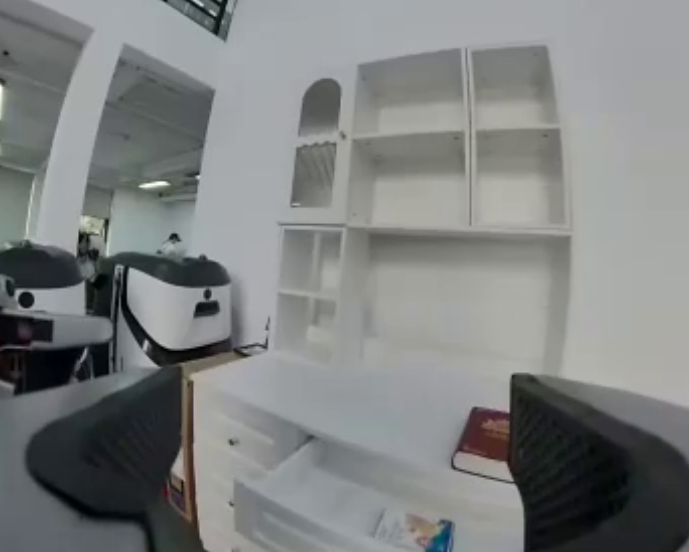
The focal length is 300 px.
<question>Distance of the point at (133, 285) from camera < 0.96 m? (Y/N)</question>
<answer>N</answer>
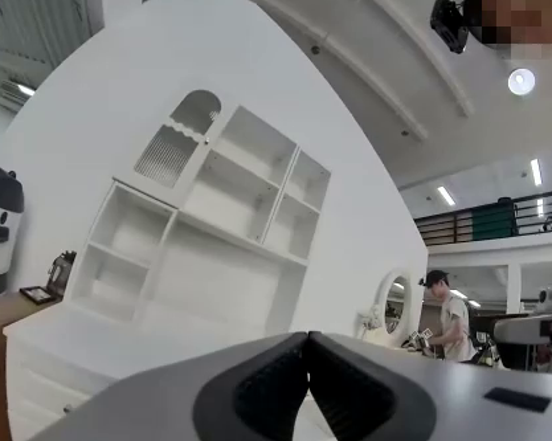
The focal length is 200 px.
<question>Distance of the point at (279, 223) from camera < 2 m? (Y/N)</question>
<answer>Y</answer>
